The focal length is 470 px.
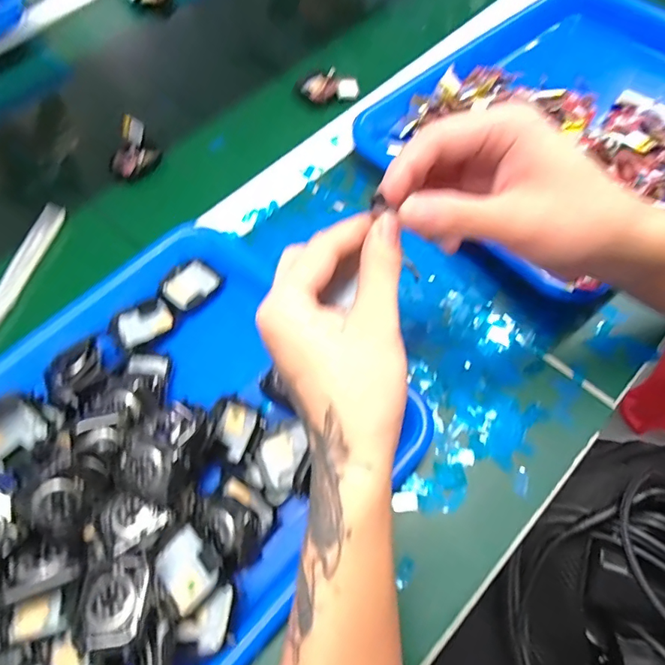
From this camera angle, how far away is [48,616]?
0.806 feet

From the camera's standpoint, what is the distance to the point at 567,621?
344 mm

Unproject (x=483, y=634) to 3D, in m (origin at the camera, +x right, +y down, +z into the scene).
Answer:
(0.116, 0.232, 0.360)

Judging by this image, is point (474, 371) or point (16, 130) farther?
point (16, 130)

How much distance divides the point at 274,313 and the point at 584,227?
0.150m

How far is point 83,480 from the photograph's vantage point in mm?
272

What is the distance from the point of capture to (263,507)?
11.00 inches

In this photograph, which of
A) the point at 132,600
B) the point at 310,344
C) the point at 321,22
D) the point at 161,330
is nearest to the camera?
the point at 310,344

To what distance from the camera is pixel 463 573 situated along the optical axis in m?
0.277

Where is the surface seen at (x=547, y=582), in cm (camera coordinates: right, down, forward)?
(16.2, 18.9, 35.3)

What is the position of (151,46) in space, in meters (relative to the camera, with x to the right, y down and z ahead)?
(-0.810, -1.276, 2.093)

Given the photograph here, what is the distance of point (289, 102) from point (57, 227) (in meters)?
0.246

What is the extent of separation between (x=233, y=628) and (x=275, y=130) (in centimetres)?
41.7

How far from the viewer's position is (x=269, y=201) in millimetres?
412

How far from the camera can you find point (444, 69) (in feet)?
1.420

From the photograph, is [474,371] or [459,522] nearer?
[459,522]

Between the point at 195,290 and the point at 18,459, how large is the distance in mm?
158

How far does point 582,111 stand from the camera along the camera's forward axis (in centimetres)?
36.6

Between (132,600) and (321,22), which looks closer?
(132,600)

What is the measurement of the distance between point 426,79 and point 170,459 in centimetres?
38.4

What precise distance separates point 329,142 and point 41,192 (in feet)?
2.646

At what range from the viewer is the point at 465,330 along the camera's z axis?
0.346m

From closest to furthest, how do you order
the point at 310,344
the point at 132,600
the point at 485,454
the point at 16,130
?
the point at 310,344
the point at 132,600
the point at 485,454
the point at 16,130
